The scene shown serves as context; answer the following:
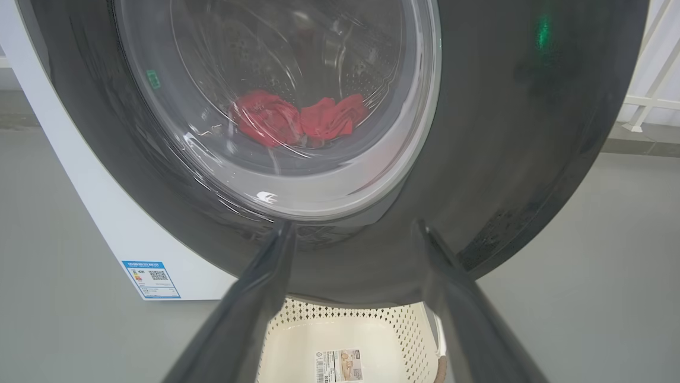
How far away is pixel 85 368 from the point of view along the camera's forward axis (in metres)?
0.460

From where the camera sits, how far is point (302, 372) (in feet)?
1.585

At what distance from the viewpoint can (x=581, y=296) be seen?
681 mm

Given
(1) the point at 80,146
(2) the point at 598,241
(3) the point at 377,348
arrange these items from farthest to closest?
(2) the point at 598,241 > (3) the point at 377,348 > (1) the point at 80,146

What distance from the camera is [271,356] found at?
1.639ft

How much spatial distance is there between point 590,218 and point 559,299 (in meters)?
0.489

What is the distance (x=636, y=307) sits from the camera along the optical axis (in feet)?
2.184

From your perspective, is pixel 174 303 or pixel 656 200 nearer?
pixel 174 303

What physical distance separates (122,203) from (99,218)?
0.054m

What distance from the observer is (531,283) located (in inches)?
27.63

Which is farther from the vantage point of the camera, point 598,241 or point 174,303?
point 598,241

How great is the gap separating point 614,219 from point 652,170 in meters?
0.550

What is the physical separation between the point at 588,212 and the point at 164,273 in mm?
1319

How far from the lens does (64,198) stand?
0.749 metres

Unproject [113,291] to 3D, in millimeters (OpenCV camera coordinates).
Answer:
(-454, 200, 575)

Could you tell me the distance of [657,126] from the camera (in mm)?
1244

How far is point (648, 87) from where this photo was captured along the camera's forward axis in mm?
1146

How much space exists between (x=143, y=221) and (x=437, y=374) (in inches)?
19.24

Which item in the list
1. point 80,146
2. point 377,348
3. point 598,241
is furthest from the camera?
point 598,241

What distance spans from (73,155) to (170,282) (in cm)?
26.8

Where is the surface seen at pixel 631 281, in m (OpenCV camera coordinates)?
(0.827, 0.256, 0.735)

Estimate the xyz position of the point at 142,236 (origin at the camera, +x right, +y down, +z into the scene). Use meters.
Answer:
(-0.312, 0.071, 0.462)

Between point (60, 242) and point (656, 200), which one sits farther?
point (656, 200)
